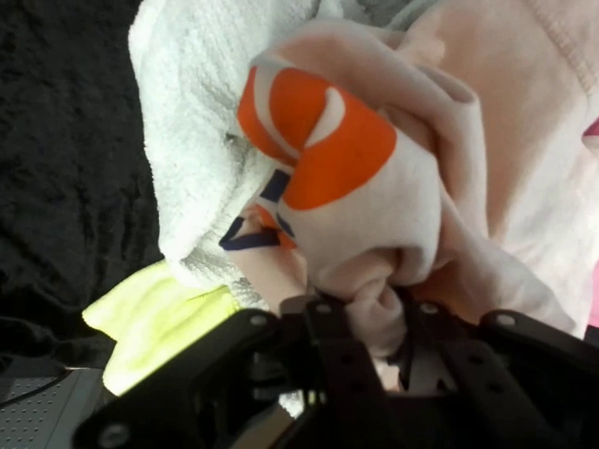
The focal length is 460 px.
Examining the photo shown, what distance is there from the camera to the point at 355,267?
13.6cm

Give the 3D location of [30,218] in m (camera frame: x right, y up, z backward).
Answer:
(-0.195, 0.004, -0.319)

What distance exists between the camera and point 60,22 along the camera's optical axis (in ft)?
0.863

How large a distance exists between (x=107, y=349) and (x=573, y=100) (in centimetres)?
36.0

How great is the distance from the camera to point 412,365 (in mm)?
126

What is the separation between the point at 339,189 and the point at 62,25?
228 mm

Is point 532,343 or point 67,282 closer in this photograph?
point 532,343

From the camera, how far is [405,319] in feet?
0.431

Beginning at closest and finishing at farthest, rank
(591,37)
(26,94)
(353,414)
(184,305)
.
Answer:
1. (353,414)
2. (591,37)
3. (26,94)
4. (184,305)

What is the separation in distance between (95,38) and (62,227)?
5.39 inches

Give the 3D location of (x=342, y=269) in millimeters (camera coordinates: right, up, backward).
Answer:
(12, -13, -136)

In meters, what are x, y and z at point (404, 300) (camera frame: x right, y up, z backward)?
(0.031, -0.023, -0.139)

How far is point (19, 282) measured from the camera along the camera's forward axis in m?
0.342

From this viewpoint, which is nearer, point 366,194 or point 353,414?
point 353,414

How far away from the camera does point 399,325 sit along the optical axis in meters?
0.134

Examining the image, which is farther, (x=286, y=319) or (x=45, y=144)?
(x=45, y=144)

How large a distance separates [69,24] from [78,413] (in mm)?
1078

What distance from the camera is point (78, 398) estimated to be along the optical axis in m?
1.118

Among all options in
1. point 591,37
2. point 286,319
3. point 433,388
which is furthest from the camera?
point 591,37

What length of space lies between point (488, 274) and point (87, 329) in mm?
324

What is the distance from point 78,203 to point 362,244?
0.831ft

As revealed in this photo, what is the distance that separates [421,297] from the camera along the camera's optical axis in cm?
15.2

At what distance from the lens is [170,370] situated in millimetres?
98
